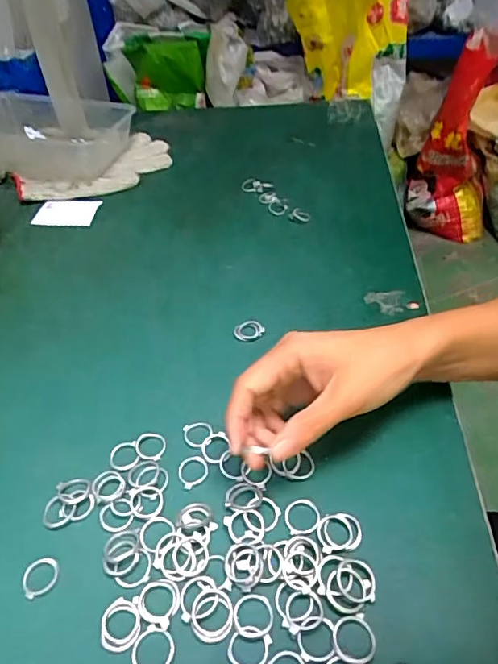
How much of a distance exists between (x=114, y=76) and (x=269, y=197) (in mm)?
1421

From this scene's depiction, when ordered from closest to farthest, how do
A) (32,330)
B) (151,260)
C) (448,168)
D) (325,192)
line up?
(32,330), (151,260), (325,192), (448,168)

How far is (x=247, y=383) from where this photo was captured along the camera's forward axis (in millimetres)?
291

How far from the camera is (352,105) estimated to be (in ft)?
2.420

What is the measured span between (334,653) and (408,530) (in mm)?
83

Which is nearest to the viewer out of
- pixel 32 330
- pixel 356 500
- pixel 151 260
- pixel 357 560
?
pixel 357 560

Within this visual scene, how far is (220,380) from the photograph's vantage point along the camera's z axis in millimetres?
390

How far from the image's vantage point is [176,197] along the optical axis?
1.995 feet

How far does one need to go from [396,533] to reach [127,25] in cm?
194.7

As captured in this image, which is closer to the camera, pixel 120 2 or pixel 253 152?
pixel 253 152

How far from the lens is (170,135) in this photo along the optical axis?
734mm

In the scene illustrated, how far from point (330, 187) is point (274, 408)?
0.335 meters

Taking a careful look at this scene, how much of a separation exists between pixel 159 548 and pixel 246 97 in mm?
1470

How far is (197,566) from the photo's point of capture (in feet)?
0.948

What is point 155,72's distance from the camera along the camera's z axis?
166.0 cm

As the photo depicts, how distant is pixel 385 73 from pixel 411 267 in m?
1.148

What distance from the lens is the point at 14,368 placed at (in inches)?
16.77

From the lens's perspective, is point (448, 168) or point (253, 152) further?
point (448, 168)

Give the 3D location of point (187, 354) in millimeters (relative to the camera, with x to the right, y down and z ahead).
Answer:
(-51, 19, 415)

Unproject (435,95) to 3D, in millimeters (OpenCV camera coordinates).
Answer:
(593, -752, 1581)

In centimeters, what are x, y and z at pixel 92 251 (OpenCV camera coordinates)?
(-16.8, -8.7, 53.3)

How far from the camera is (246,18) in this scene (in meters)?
1.700

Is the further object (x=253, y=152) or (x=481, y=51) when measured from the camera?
(x=481, y=51)
